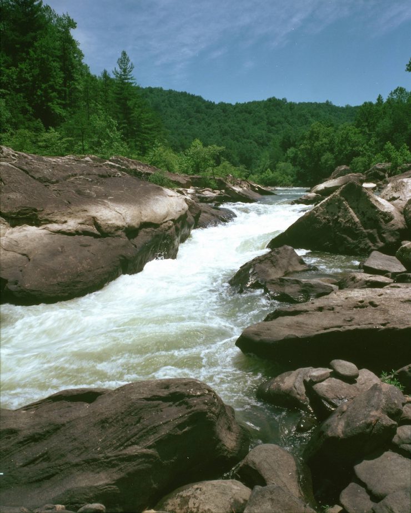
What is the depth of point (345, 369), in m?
3.736
